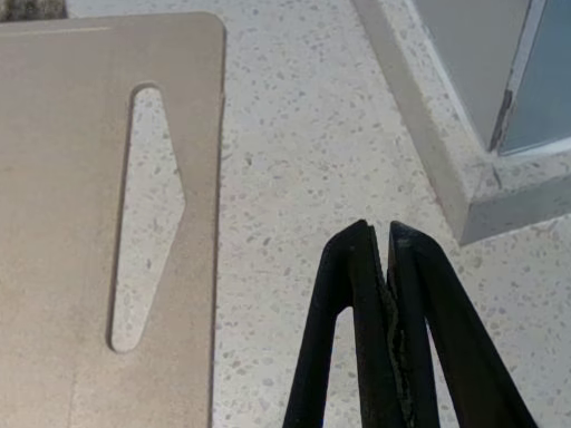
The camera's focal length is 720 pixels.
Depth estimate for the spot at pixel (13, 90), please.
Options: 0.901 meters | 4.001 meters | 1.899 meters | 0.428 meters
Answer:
0.428 meters
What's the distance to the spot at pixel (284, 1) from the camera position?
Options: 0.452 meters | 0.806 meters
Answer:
0.452 meters
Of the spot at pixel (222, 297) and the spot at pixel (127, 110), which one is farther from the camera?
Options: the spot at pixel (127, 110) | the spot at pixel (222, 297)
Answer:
the spot at pixel (127, 110)
